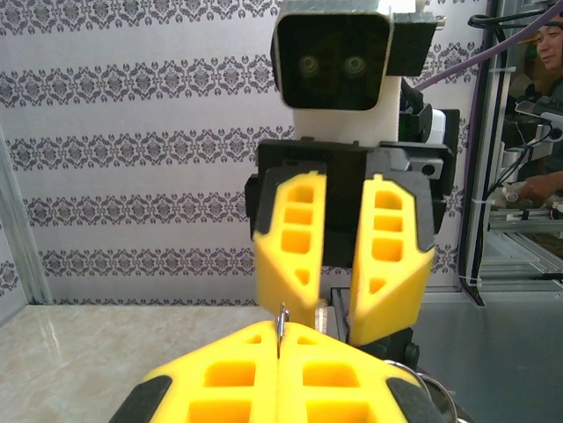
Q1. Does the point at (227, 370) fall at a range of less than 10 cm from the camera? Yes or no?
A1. yes

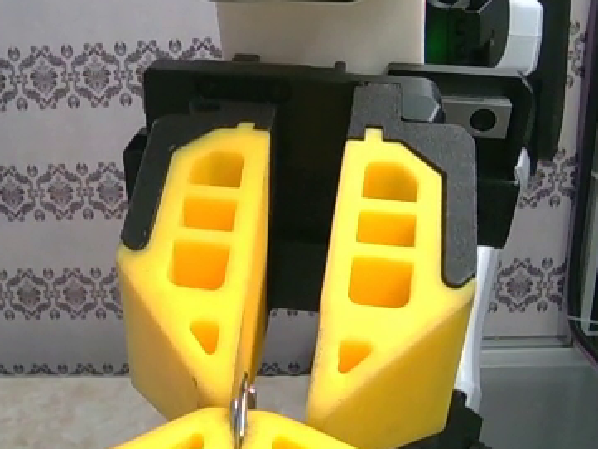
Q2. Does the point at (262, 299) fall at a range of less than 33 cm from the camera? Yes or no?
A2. yes

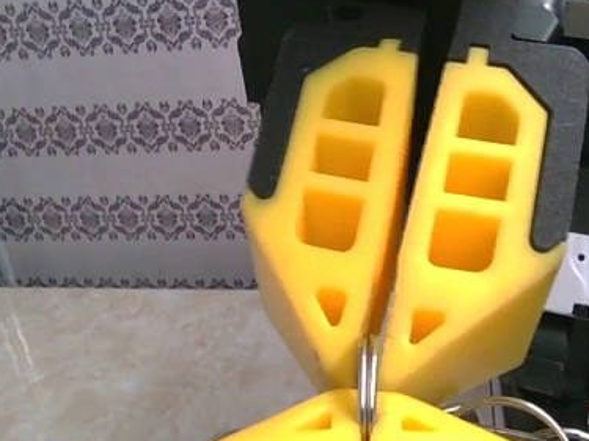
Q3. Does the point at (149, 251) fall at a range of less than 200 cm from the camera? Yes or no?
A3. yes

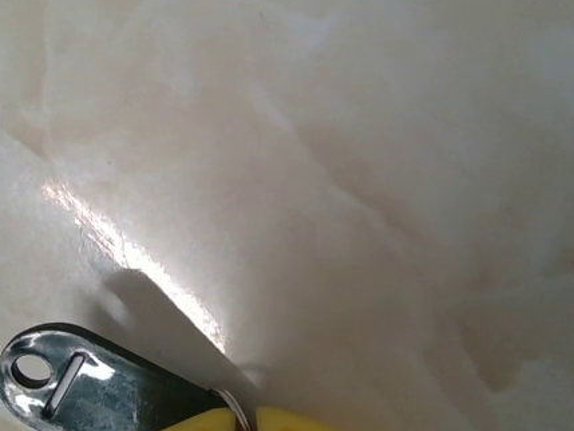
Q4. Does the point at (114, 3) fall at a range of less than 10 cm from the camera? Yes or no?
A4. yes

